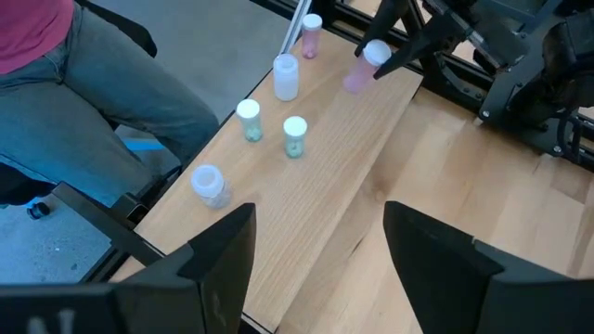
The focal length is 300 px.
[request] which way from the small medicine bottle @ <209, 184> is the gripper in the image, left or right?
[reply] right
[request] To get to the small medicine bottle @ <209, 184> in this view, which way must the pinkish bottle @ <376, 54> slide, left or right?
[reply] left
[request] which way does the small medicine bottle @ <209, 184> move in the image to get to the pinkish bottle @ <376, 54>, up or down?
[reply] up
